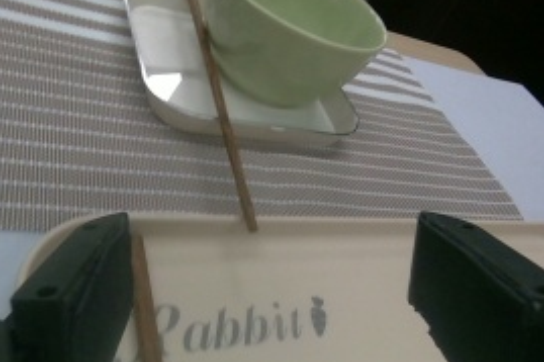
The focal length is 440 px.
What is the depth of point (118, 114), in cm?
24.1
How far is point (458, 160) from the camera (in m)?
0.36
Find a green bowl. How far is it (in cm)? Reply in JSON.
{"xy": [298, 31], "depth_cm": 23.1}
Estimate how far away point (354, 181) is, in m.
0.29
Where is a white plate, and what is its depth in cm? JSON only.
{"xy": [312, 124], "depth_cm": 30.0}
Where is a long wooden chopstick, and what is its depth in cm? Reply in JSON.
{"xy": [247, 205], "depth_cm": 20.2}
